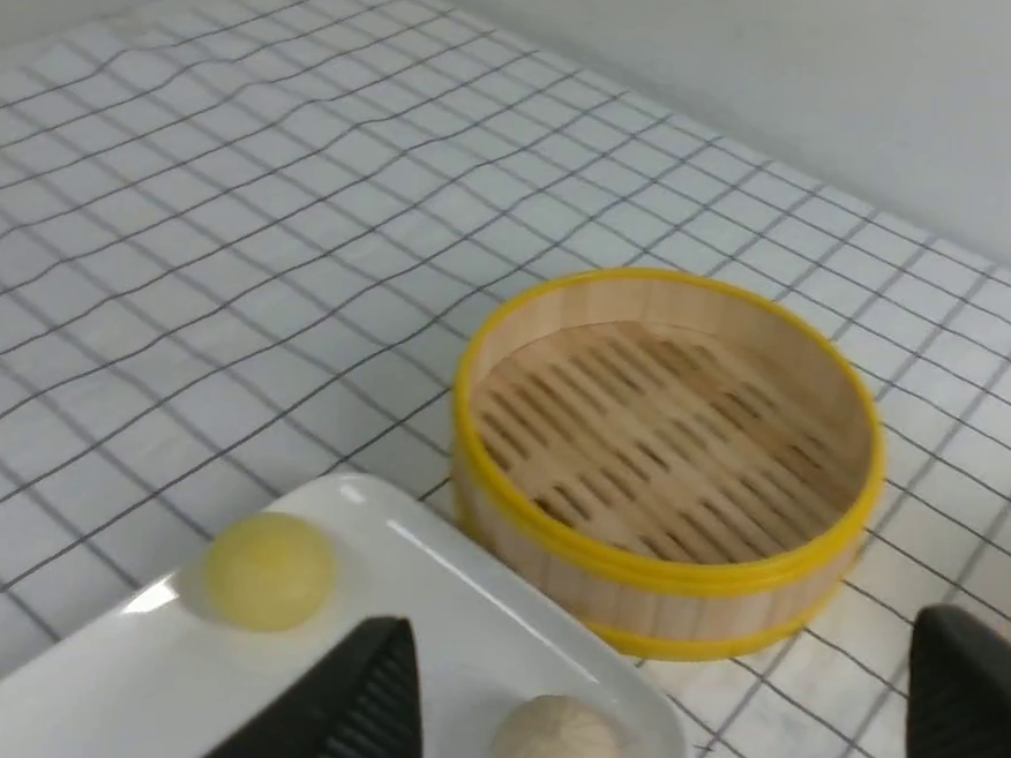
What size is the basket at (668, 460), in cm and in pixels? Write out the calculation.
True size ≈ 23.0 cm
Edge pixels: (490, 318), (837, 582)
Size in pixels = sqrt((837 - 490)^2 + (582 - 318)^2) = 436 px
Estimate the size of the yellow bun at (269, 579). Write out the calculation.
True size ≈ 5.3 cm
Edge pixels: (269, 512), (269, 631)
Size in pixels = 631 - 512 = 119 px
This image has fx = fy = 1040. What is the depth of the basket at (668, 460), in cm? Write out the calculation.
Distance from the camera = focal length * true size / size in pixels = 1040 * 23.0 / 436 = 54.9 cm
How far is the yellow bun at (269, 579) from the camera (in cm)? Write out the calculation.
Distance from the camera = focal length * true size / size in pixels = 1040 * 5.3 / 119 = 46.3 cm
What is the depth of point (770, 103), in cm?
85.2
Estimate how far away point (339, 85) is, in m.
0.869
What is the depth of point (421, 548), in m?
0.517
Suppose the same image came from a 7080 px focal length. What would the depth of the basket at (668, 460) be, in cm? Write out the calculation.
Distance from the camera = focal length * true size / size in pixels = 7080 * 23.0 / 436 = 373.5 cm
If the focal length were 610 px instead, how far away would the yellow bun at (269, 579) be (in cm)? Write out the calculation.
Distance from the camera = focal length * true size / size in pixels = 610 * 5.3 / 119 = 27.2 cm
